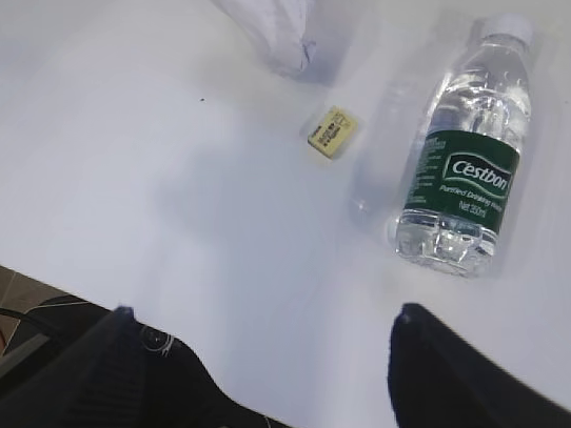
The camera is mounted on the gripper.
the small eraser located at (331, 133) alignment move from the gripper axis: Right 54 millimeters; down 29 millimeters.
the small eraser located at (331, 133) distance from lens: 372 millimeters.
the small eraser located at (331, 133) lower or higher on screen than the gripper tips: Higher.
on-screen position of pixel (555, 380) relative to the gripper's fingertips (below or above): Below.
